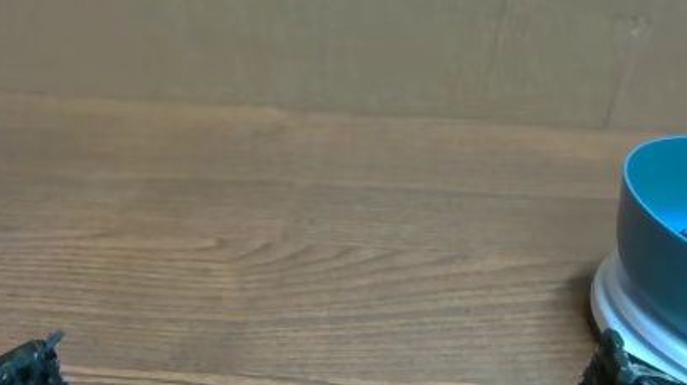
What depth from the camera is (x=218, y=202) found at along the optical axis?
1.452ft

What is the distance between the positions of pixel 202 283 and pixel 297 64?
309 millimetres

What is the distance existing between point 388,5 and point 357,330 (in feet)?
1.176

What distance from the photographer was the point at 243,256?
1.265 feet

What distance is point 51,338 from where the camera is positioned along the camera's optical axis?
29.9 cm

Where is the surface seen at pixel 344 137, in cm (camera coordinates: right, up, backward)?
(0.1, 5.7, -55.8)

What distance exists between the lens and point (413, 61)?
0.589 m

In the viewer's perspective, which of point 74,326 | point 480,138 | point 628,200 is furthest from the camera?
point 480,138

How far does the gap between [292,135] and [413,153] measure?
12.3 cm

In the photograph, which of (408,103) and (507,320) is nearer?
(507,320)

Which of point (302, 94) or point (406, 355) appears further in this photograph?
point (302, 94)

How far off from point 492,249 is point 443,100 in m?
0.247

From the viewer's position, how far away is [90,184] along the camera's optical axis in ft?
1.485

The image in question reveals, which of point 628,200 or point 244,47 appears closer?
point 628,200

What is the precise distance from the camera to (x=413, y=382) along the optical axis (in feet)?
0.993

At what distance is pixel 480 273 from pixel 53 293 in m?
0.284

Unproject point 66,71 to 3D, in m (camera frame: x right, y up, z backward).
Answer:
(-0.309, 0.135, -0.597)

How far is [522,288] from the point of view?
1.237 ft

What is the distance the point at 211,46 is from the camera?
0.581m

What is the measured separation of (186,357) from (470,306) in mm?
179

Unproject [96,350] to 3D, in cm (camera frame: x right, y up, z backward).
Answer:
(-13.9, -8.9, -30.5)

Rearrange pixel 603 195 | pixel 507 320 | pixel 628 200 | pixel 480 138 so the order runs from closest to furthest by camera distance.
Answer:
1. pixel 628 200
2. pixel 507 320
3. pixel 603 195
4. pixel 480 138

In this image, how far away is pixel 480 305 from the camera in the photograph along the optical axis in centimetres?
35.9
